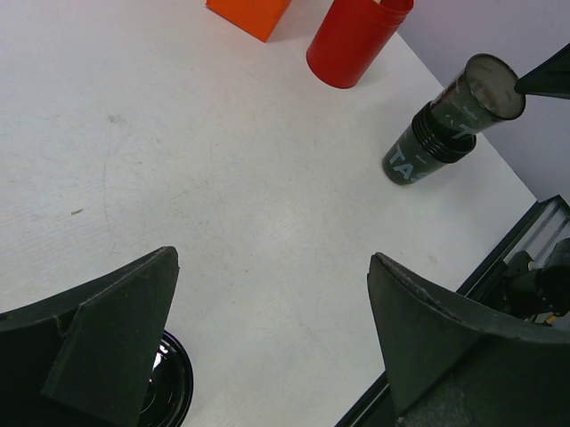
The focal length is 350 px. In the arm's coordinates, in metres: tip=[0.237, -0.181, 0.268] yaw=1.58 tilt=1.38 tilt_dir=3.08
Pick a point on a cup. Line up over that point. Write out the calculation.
Cup: at (479, 100)
Spot straight below the gripper: (190, 337)
Gap right in the image ≈ 0.267 m
Gap up in the image ≈ 0.257 m
Image right, in the arm's axes = (cos(yaw), sin(yaw)) = (cos(1.58), sin(1.58)) = (-0.009, 1.000)
Image up, in the arm's axes = (-sin(yaw), cos(yaw)) = (-1.000, -0.009)
Move = gap right * image right + gap up * image up = 0.267 * (-0.009, 1.000) + 0.257 * (-1.000, -0.009) = (-0.259, 0.265) m
Goal = tip + move = (0.237, -0.181) + (-0.259, 0.265) = (-0.022, 0.084) m
Distance to move = sqrt((-0.259)^2 + 0.265^2) = 0.371 m
Lined up before the move (within 0.02 m)? 0.371 >= 0.02, so no
